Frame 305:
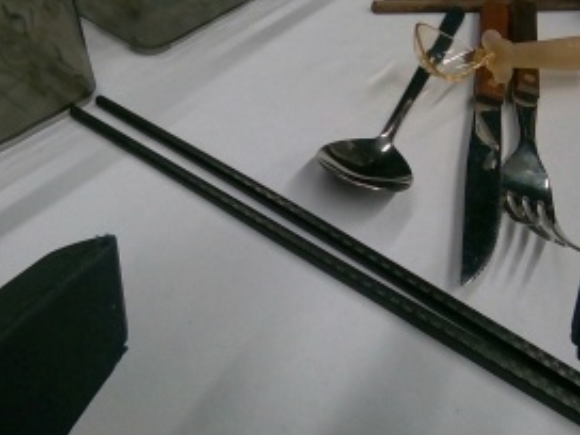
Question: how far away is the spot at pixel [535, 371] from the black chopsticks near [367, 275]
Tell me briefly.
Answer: Roughly 6.0cm.

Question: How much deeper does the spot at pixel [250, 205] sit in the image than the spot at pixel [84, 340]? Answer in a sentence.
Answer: It's 9.5cm farther away.

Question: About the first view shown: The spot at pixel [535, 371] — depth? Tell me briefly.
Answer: Maybe 14.0cm.

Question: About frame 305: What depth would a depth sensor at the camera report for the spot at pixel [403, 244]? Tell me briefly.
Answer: About 16.6cm.

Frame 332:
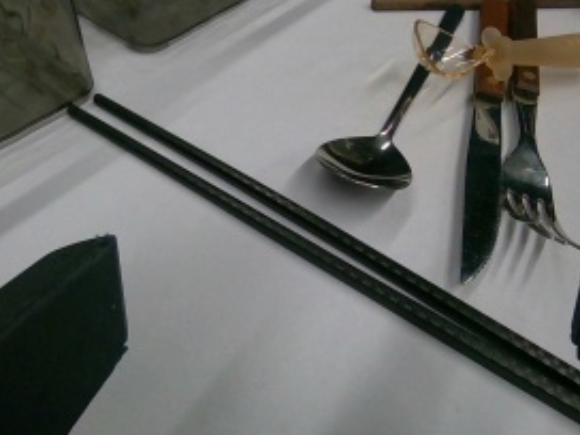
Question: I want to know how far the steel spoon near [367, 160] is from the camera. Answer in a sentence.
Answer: It's roughly 17.4cm from the lens.

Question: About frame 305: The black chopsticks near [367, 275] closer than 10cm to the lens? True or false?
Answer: false

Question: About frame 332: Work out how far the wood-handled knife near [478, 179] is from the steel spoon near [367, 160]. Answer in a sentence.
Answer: The distance is about 4.6cm.

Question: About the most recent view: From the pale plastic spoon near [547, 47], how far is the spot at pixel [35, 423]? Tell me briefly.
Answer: Estimated: 25.1cm.

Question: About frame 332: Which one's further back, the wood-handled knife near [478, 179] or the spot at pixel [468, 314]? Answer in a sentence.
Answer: The wood-handled knife near [478, 179] lies farther out.

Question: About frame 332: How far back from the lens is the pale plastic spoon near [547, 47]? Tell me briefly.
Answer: Roughly 22.1cm.

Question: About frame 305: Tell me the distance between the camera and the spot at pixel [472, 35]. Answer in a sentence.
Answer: Its depth is about 26.0cm.

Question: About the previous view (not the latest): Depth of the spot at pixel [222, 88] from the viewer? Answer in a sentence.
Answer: It's roughly 20.7cm from the lens.

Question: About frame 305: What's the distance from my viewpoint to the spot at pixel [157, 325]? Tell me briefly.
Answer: Somewhere near 13.9cm.

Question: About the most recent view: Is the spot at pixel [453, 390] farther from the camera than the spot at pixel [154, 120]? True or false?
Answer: false

